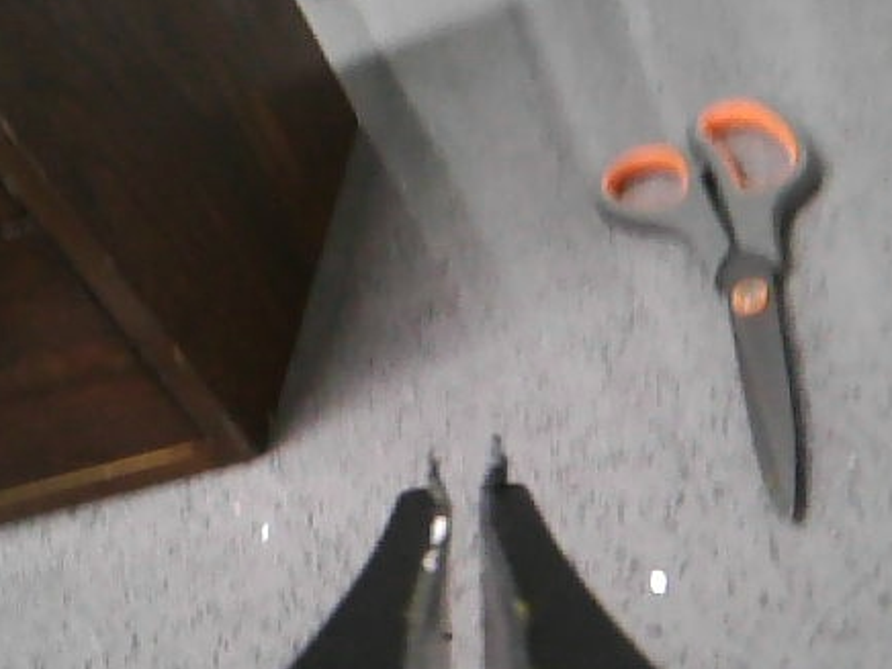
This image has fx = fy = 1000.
Question: Would you say the scissors is left or right of the gripper?
Answer: right

Question: How far ahead along the tool axis is the scissors from the TCP?
Answer: 9.5 inches

